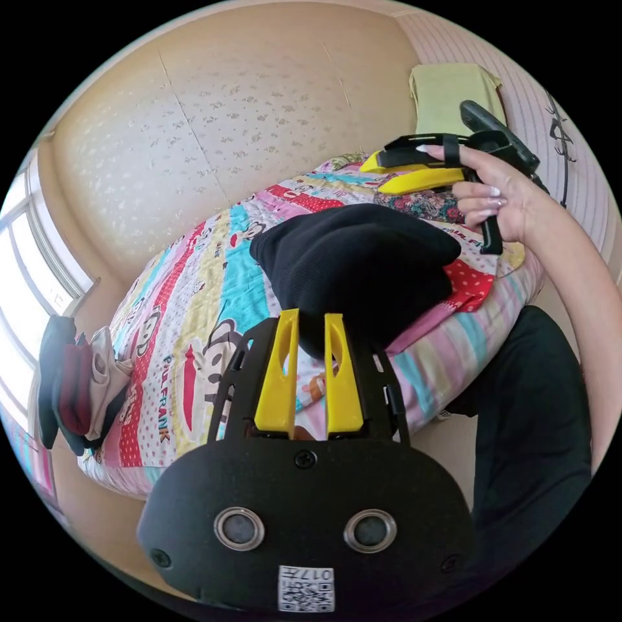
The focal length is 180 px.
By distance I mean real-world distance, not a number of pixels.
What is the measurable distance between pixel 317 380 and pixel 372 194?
2.129 ft

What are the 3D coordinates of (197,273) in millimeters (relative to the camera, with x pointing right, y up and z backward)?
(-386, 150, -533)

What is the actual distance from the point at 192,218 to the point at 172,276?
35.58 inches

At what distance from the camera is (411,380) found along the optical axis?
0.176m

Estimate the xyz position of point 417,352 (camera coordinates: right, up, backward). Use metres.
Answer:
(0.118, -0.039, -0.185)

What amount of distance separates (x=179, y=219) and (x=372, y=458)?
172.9 cm

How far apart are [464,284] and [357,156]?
1.477m

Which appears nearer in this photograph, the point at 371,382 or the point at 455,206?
the point at 371,382

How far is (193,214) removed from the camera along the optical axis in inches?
44.68

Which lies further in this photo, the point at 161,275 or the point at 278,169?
the point at 278,169

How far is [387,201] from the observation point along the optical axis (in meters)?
0.403

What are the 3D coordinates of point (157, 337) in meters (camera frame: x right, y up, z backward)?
(-0.403, -0.051, -0.371)

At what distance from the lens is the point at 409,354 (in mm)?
186

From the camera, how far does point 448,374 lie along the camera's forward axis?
0.175 metres

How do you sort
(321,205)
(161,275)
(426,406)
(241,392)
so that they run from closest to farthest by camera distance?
(241,392), (426,406), (321,205), (161,275)

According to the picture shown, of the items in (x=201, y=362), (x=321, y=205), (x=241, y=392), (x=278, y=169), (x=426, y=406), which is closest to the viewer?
(x=241, y=392)

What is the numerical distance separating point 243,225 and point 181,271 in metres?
0.335

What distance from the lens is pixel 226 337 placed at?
299 mm

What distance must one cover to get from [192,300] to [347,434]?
50.7 centimetres

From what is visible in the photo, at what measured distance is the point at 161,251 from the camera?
1189mm

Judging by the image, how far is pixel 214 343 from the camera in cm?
29.9

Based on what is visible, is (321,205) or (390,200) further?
(321,205)

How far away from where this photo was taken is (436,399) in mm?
173
